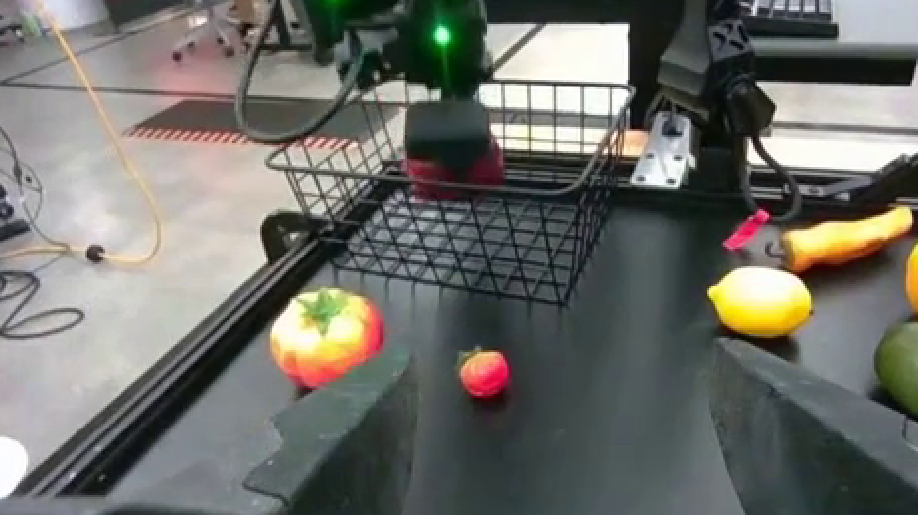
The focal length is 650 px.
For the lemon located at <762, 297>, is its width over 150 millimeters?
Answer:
no
